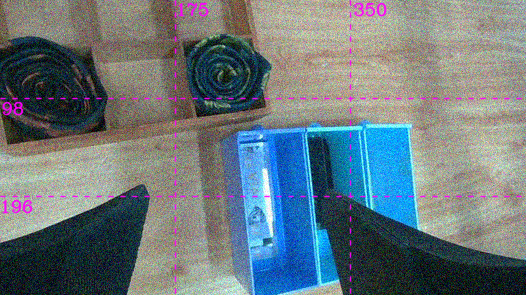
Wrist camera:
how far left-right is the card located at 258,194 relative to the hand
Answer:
2.5 centimeters to the right
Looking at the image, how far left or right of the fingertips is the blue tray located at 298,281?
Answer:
6.7 centimeters to the right
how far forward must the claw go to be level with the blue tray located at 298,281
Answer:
2.3 centimeters
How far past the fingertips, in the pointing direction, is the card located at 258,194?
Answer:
11.6 centimeters
